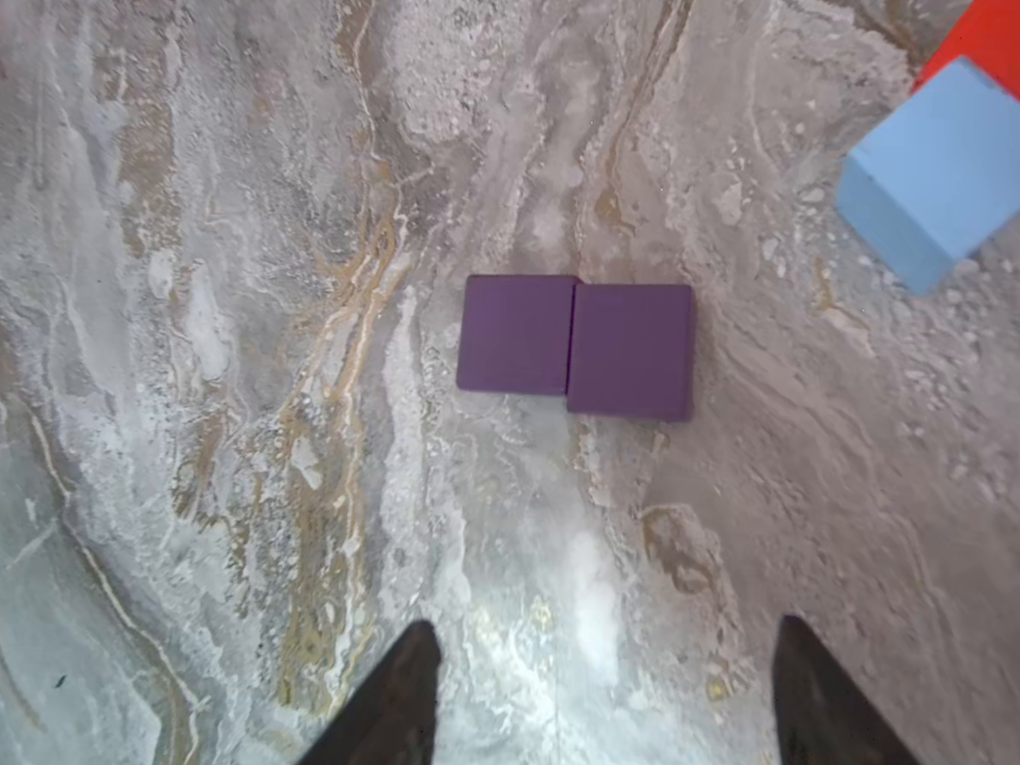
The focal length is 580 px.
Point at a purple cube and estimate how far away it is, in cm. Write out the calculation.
Pixel: (633, 323)
Edges: (572, 349), (693, 353)
Span in pixels = √((693 - 572)² + (353 - 349)²) = 121 px
Physical span ≈ 3.0 cm
Distance = focal length · physical span / span in pixels = 580 · 3.0 / 121 = 14.4 cm
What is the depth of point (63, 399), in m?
0.21
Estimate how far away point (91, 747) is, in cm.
17.8
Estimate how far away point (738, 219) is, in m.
0.15
